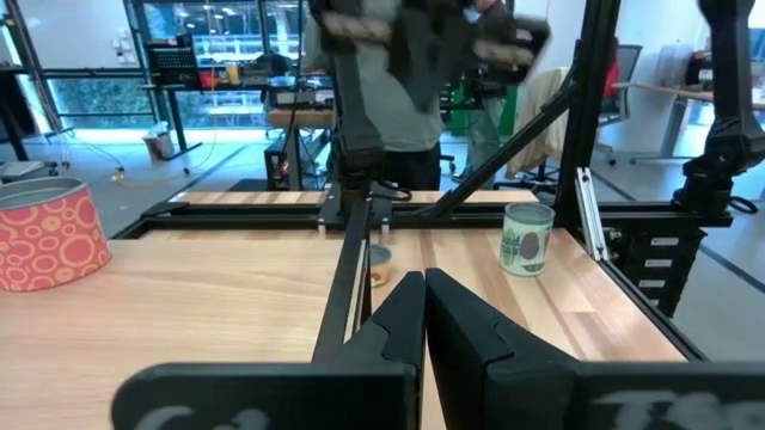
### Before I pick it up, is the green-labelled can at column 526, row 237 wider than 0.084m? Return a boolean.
false

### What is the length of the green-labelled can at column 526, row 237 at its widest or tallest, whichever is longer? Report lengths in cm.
about 9.8cm

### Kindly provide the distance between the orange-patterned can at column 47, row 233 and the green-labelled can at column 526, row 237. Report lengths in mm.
about 479mm

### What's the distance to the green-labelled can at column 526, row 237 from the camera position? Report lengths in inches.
about 20.0in

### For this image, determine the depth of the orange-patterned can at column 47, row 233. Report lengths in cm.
about 24.1cm

